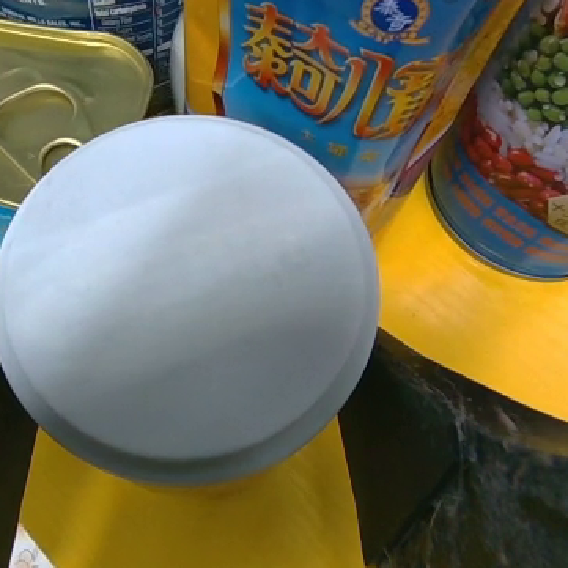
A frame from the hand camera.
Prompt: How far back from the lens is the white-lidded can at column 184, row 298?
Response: ~3.8 in

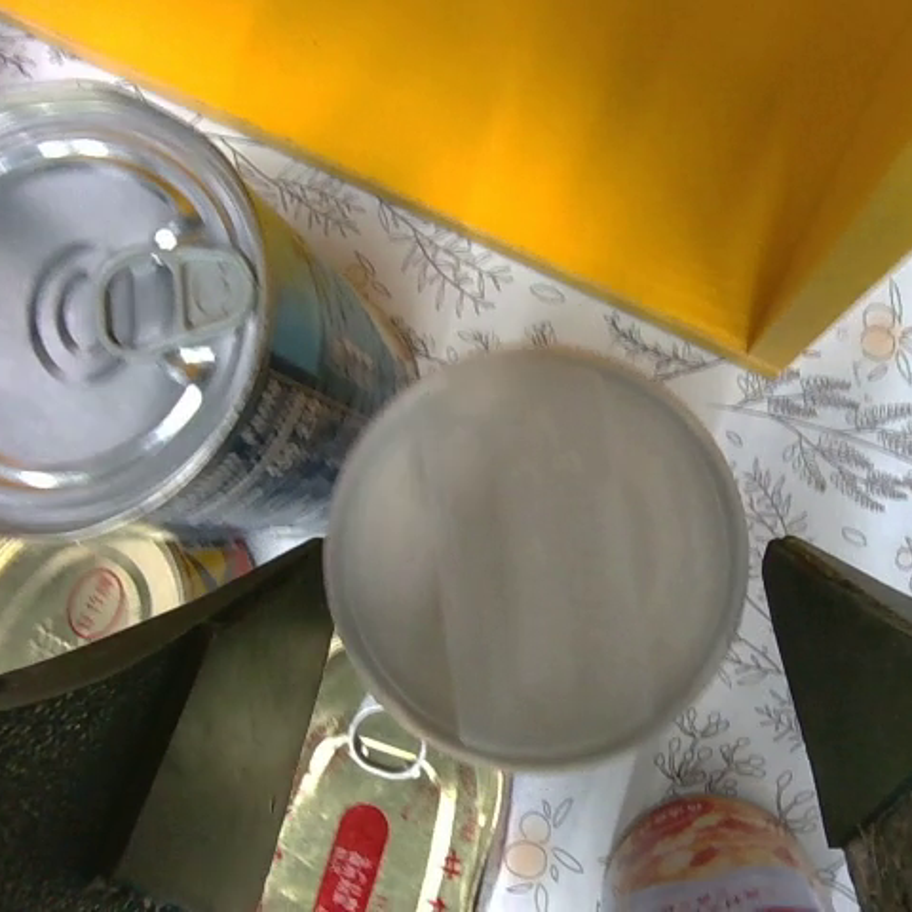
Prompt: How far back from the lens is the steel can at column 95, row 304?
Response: ~5.3 in

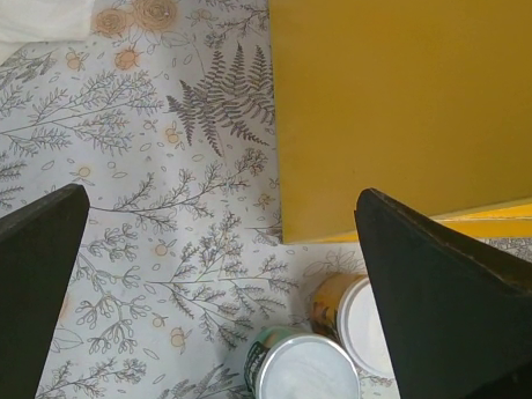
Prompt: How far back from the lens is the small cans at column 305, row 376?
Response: ~11.3 in

